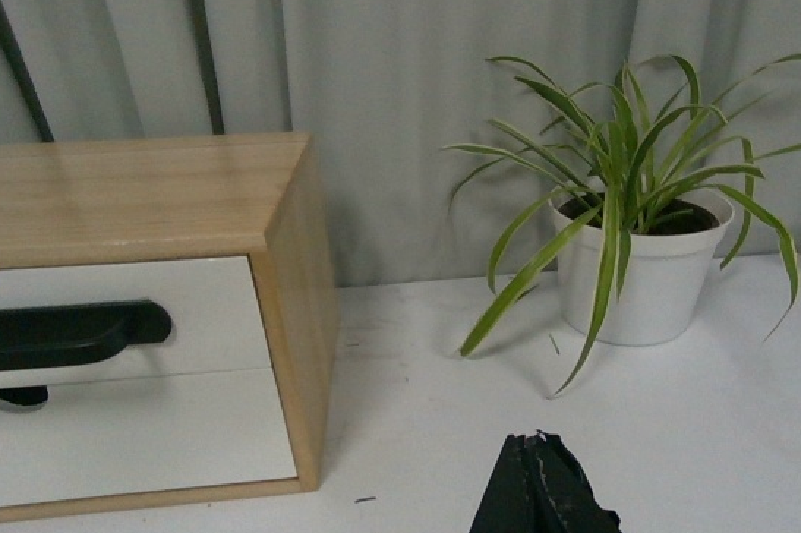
Ignoring sideways offset, the drawer at (210, 300) is ahead of the fingertips along the gripper's pointing direction by two hundred forty-one millimetres.
The side of the gripper that the drawer at (210, 300) is on is the left.
